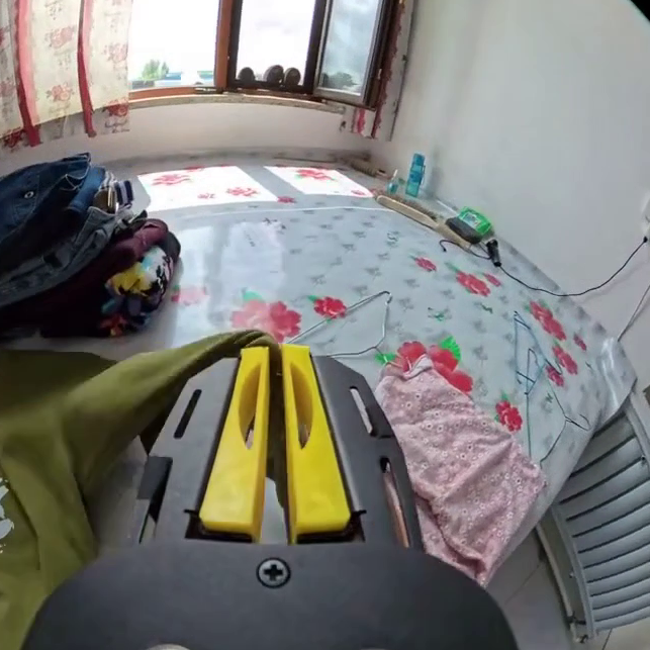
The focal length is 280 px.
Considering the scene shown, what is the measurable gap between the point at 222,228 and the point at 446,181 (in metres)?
1.473

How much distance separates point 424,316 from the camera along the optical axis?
807mm

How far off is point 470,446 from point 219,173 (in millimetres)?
1588

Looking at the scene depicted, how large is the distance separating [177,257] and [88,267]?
287 millimetres

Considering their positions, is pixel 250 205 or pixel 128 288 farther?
pixel 250 205

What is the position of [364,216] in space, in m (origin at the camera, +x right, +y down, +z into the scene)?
(0.190, -0.485, 1.259)

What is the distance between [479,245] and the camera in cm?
146.8

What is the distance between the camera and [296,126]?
1.696 metres

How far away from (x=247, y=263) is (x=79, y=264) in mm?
458

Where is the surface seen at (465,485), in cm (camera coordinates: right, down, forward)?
(24.1, 24.7, 39.7)

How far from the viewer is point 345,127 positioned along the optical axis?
183.2 centimetres

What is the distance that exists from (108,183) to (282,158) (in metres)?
1.606

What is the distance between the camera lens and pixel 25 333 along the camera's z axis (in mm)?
407

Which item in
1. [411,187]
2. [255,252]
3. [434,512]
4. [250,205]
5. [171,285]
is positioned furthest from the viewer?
[411,187]

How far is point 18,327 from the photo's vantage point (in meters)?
0.387

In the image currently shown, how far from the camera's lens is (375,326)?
71.9 centimetres

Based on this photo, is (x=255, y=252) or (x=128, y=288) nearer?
(x=128, y=288)

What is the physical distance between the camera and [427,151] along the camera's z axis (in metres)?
1.679

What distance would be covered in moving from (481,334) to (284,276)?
619 millimetres

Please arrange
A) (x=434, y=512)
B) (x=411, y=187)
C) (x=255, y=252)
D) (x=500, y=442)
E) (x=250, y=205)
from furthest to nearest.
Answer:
1. (x=411, y=187)
2. (x=250, y=205)
3. (x=255, y=252)
4. (x=500, y=442)
5. (x=434, y=512)

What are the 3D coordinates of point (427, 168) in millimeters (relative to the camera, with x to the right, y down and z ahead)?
(714, -1027, 1728)

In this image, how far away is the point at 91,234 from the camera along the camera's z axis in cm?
37.9

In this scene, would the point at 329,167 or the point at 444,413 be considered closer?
the point at 444,413
